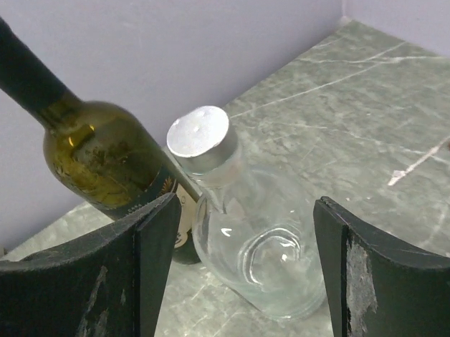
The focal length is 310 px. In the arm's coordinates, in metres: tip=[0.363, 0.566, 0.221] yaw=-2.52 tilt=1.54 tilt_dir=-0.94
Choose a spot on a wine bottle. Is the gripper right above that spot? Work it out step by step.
Wine bottle: pixel (109, 162)
Going straight down, the gripper lands at: (302, 309)
Offset right in the picture: about -0.109 m
Offset up in the picture: about 0.059 m
Picture right, in the arm's axes = (cos(yaw), sin(yaw)) = (cos(-2.52), sin(-2.52)) = (-0.813, -0.582)
Picture up, in the arm's axes = (-sin(yaw), cos(yaw)) = (0.582, -0.813)
Move = offset right * picture right + offset up * picture up = -0.109 * (-0.813, -0.582) + 0.059 * (0.582, -0.813) = (0.123, 0.015) m
Target = tip + move = (0.363, 0.566) + (0.123, 0.015) = (0.486, 0.581) m
Distance to move = sqrt(0.123^2 + 0.015^2) = 0.124 m
Lined up (within 0.02 m)? 0.124 >= 0.02, so no
